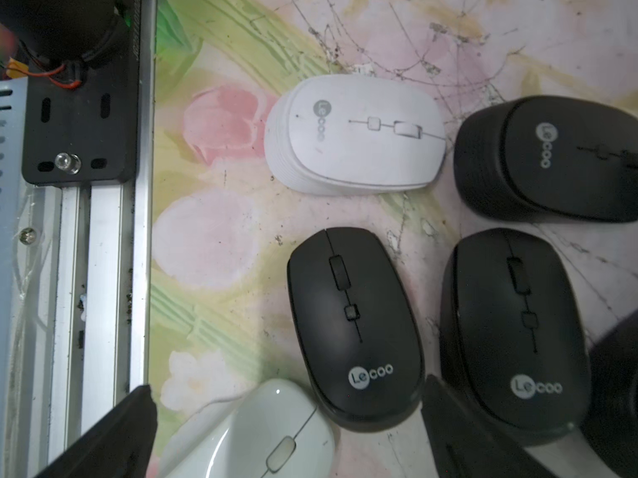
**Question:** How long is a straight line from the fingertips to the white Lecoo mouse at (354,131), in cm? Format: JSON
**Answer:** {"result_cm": 11.6}

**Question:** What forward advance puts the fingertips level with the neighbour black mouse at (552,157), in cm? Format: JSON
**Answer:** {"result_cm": 7.1}

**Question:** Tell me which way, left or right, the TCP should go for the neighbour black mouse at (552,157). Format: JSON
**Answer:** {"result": "right"}

